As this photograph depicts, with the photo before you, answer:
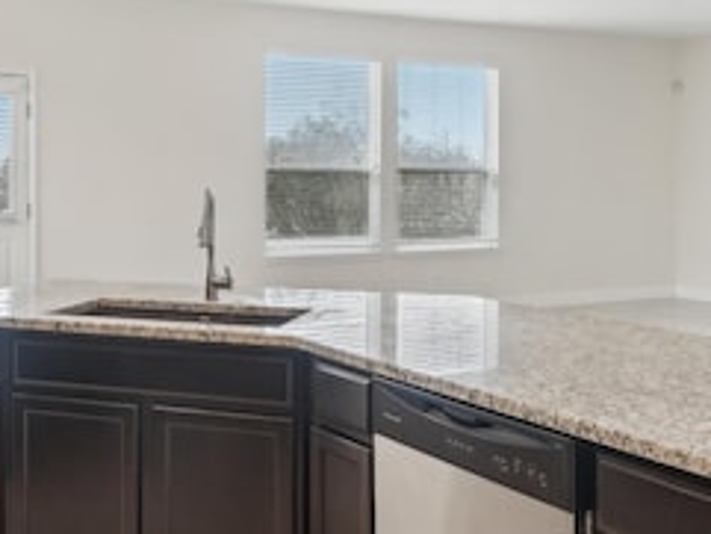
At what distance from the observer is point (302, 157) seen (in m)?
8.60

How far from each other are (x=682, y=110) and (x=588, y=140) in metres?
1.21

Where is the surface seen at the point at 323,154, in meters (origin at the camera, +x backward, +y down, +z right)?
(-8.72, -1.00, -0.31)

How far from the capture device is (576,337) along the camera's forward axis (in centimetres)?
287

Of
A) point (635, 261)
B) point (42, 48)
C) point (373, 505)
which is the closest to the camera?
point (373, 505)

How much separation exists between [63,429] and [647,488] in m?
1.75

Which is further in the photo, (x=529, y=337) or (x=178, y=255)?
(x=178, y=255)

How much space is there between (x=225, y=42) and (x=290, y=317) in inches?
206

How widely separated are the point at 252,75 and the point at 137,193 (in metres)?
1.43

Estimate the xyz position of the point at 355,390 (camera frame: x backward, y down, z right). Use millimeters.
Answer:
(-2629, 309, -13)

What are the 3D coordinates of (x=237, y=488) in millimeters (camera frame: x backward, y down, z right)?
(-2867, 615, -345)

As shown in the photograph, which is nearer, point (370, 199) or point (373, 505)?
point (373, 505)

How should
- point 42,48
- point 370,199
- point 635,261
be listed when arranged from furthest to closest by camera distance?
point 635,261, point 370,199, point 42,48

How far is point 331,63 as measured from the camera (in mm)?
8681

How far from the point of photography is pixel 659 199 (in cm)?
1086

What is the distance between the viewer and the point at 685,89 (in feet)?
35.3

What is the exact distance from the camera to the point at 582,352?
2.66 m

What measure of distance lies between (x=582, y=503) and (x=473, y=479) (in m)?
0.29

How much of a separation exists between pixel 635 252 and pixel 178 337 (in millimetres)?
8579

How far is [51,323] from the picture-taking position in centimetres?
291

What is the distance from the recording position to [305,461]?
111 inches

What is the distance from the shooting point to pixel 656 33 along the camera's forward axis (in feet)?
33.7

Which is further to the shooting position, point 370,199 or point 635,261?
point 635,261
